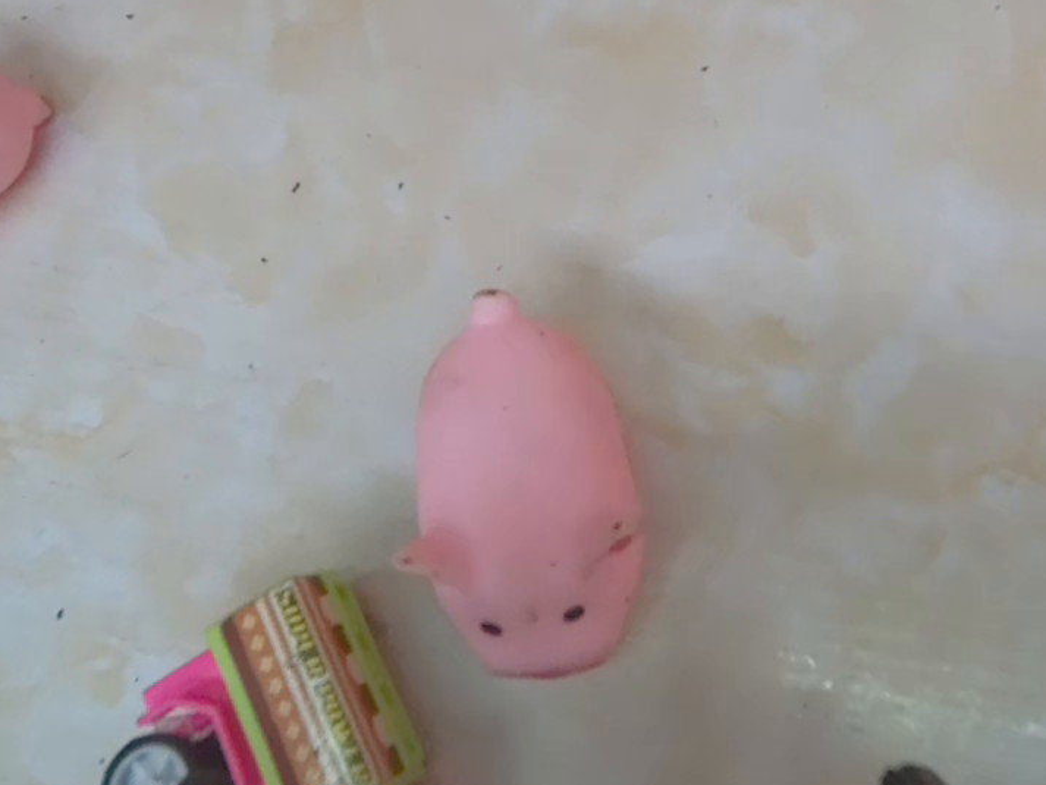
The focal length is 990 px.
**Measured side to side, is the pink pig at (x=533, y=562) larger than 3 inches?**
No

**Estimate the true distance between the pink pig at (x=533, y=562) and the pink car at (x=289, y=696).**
1.4 inches

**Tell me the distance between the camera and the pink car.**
5.0 inches

